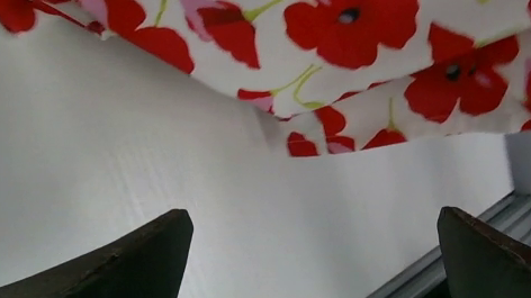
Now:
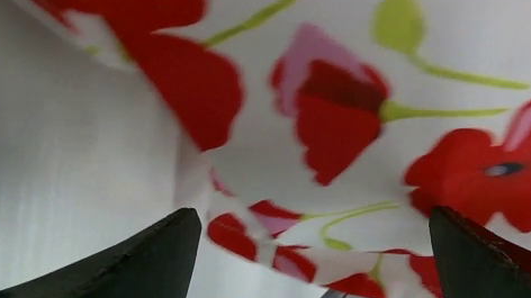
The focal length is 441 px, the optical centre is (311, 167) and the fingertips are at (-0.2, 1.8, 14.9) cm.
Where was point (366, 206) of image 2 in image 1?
[303, 73]
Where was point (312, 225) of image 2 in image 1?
[284, 97]
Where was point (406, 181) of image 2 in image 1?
[303, 47]
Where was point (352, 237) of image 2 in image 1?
[316, 96]
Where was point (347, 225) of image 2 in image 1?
[305, 90]
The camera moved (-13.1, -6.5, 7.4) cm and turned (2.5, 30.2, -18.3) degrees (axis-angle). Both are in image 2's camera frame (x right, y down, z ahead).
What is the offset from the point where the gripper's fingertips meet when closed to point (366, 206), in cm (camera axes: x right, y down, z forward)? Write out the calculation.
Same point in image 1: (303, 73)
Lens distortion: small
With the camera's turn undone = (303, 73) rotated by (-2.5, -30.2, 18.3) degrees = (84, 43)
Shift in x = 84 − 366 = -282 px
Pixels from centre = 84 − 311 = -227 px
Depth = (focal length × move right − pixels from centre × move ahead) / shift = (441 × (-13.1) − (-227) × 7.4) / (-282) = (-5777.1 − (-1679.8)) / (-282) = -4097.3 / (-282) = 14.5 cm
Right of the camera = (x − centre x) × depth / focal length = (366 − 311) × 14.5 / 441 = 1.8 cm
Down from the camera = (y − centre y) × depth / focal length = (206 − 167) × 14.5 / 441 = 1.3 cm
Offset = (right, down, depth) − fingertips = (1.8, 1.3, 14.5) − (-0.2, 1.8, 14.9) = (2.0, -0.5, -0.4) cm
If I closed now, would that point be between the fingertips? yes
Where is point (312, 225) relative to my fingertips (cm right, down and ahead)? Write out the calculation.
Same point in image 1: (284, 97)
Lens distortion: small
With the camera's turn undone = (284, 97) rotated by (-2.5, -30.2, 18.3) degrees = (50, 58)
Shift in x = 50 − 312 = -262 px
Pixels from centre = 50 − 311 = -261 px
Depth = (focal length × move right − pixels from centre × move ahead) / shift = (441 × (-13.1) − (-261) × 7.4) / (-262) = (-5777.1 − (-1931.4)) / (-262) = -3845.7 / (-262) = 14.7 cm
Right of the camera = (x − centre x) × depth / focal length = (312 − 311) × 14.7 / 441 = 0.0 cm
Down from the camera = (y − centre y) × depth / focal length = (225 − 167) × 14.7 / 441 = 1.9 cm
Offset = (right, down, depth) − fingertips = (0.0, 1.9, 14.7) − (-0.2, 1.8, 14.9) = (0.2, 0.1, -0.2) cm
If I closed now, would that point be between the fingertips? yes
